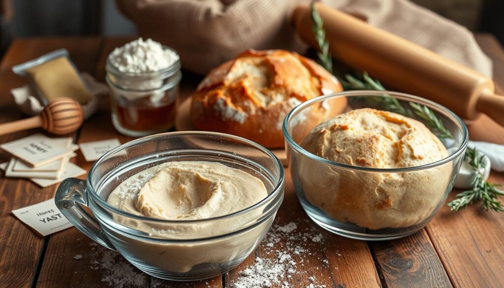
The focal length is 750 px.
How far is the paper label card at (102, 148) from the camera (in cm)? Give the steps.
Edges: (80, 150), (121, 144)
Real size ≈ 4.8 cm
Size in the image = √((121 - 80)² + (150 - 144)²) = 41 px
Distance from the camera = focal length · real size / size in the image = 750 · 4.8 / 41 = 87.8 cm
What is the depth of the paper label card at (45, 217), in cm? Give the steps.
Edges: (11, 211), (72, 226)
Real size ≈ 6.3 cm
Size in the image = √((72 - 11)² + (226 - 211)²) = 63 px
Distance from the camera = focal length · real size / size in the image = 750 · 6.3 / 63 = 75.0 cm
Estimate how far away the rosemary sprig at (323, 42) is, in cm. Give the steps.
Edges: (314, 2), (329, 72)
Real size ≈ 9.2 cm
Size in the image = √((329 - 314)² + (72 - 2)²) = 72 px
Distance from the camera = focal length · real size / size in the image = 750 · 9.2 / 72 = 95.8 cm
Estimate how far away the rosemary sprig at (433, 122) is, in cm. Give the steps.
Edges: (412, 101), (451, 138)
Real size ≈ 5.7 cm
Size in the image = √((451 - 412)² + (138 - 101)²) = 54 px
Distance from the camera = focal length · real size / size in the image = 750 · 5.7 / 54 = 79.2 cm
